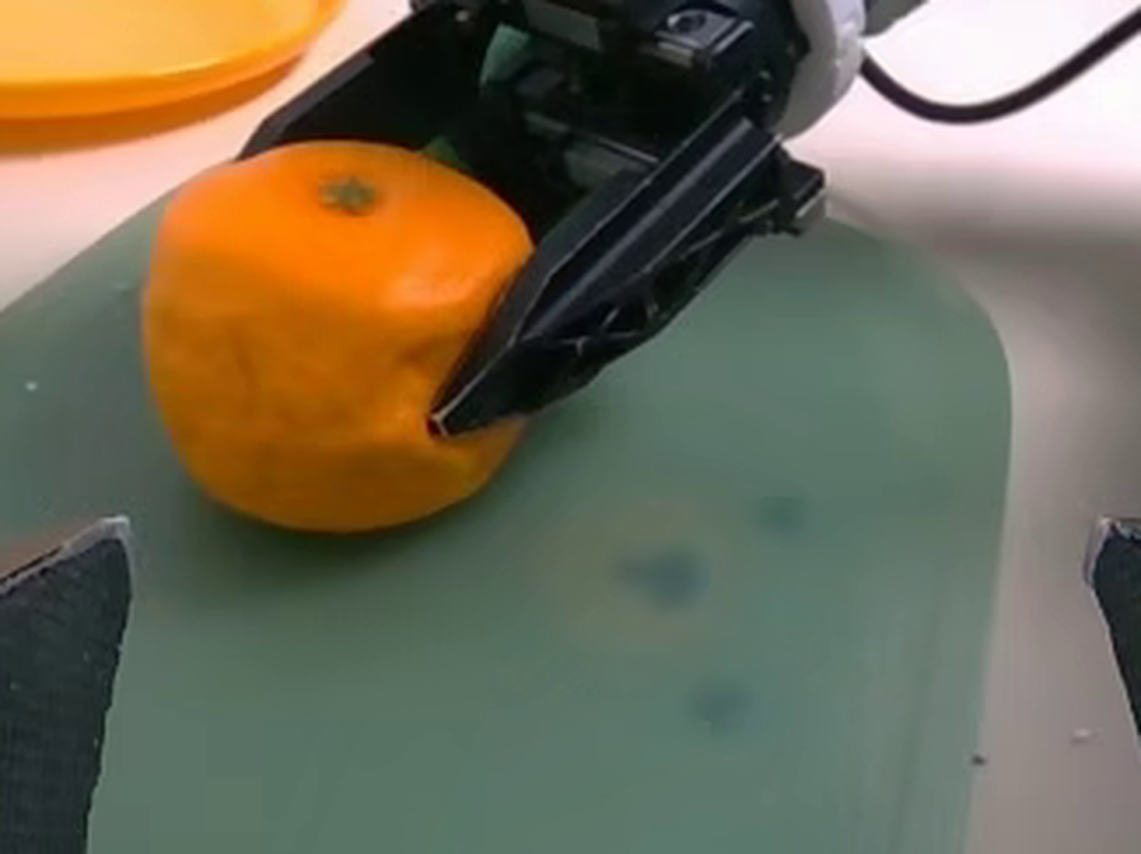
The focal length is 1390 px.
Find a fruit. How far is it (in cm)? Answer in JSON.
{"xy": [327, 274], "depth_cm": 21.0}
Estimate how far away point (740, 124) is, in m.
0.238
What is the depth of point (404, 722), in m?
0.212
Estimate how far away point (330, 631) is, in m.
0.226
